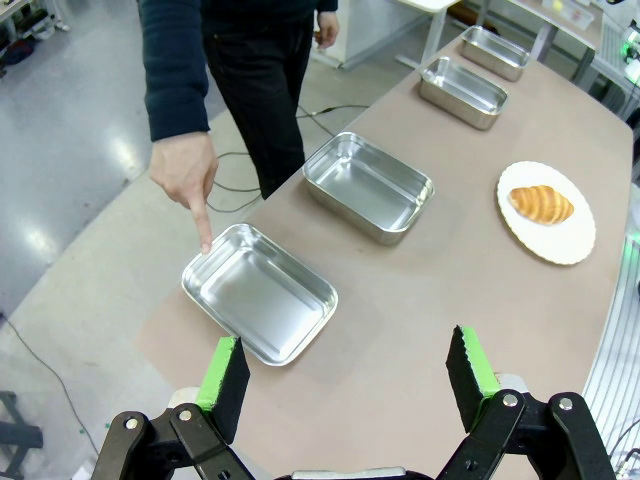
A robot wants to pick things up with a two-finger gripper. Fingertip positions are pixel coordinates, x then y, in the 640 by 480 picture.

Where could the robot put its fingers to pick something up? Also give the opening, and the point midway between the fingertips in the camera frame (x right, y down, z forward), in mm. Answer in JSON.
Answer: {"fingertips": [[312, 211], [336, 193]], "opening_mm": 51, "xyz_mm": [7, -66, 550]}

